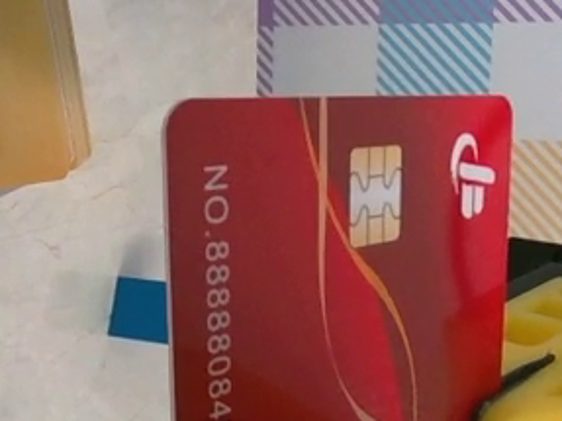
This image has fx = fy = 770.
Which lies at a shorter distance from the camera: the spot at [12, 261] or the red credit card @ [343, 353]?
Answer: the red credit card @ [343, 353]
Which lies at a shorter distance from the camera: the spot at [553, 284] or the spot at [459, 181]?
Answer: the spot at [459, 181]
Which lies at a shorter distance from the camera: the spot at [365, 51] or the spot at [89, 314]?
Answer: the spot at [89, 314]
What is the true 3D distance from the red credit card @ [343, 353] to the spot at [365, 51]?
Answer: 0.563 metres
